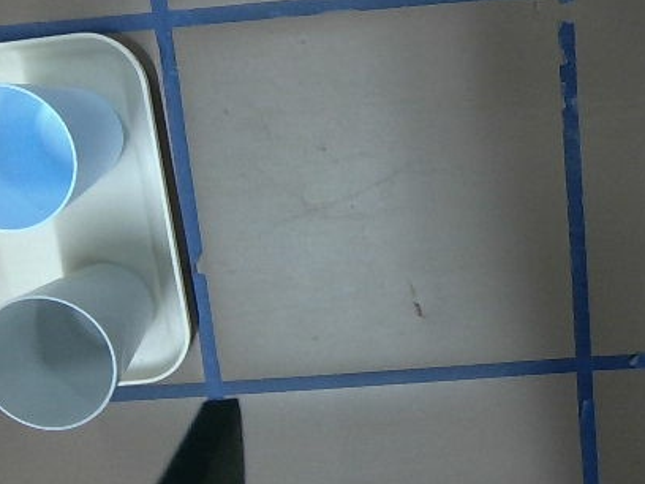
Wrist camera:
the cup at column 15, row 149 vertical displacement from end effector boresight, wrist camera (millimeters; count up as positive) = 26
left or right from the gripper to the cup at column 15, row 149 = left
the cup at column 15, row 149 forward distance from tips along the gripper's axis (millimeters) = 272
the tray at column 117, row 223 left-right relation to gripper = left
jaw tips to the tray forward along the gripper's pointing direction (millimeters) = 297
